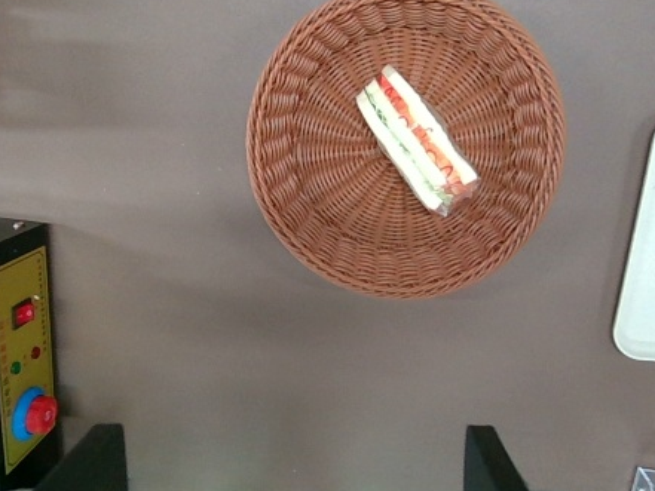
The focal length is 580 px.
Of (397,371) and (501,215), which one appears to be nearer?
(501,215)

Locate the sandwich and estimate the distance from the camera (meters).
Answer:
[416,138], 0.490 meters

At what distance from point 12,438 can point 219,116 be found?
1.317 feet

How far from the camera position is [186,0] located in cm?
56.9

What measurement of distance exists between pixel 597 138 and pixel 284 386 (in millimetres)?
432

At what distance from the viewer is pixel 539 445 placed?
65.9cm

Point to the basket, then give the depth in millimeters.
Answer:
[311,203], 597 millimeters

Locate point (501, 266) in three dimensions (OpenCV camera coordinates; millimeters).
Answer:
(168, 20, 551)

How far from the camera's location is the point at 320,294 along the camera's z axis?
0.638m

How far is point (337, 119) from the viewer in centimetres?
57.2

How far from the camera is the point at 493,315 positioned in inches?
24.49

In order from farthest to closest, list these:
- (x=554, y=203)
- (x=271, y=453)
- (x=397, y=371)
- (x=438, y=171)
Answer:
(x=271, y=453) > (x=397, y=371) > (x=554, y=203) > (x=438, y=171)

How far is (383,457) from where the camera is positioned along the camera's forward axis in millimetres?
685

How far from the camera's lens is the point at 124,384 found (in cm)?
69.7

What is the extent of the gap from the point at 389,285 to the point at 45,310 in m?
0.389

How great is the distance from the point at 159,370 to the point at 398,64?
1.441 feet

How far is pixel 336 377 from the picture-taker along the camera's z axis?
26.12 inches

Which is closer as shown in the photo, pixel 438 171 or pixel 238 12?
pixel 438 171

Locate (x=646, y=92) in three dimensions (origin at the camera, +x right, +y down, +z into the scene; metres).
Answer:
(0.307, -0.147, 0.545)
